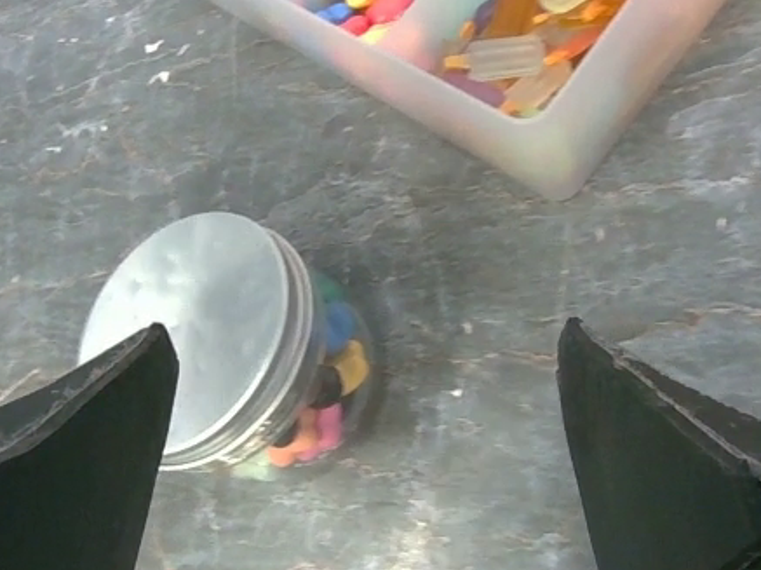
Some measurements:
1. What side-to-side motion aligns the claw with the grey round lid?
A: right 0.054 meters B: left 0.054 meters
B: left 0.054 meters
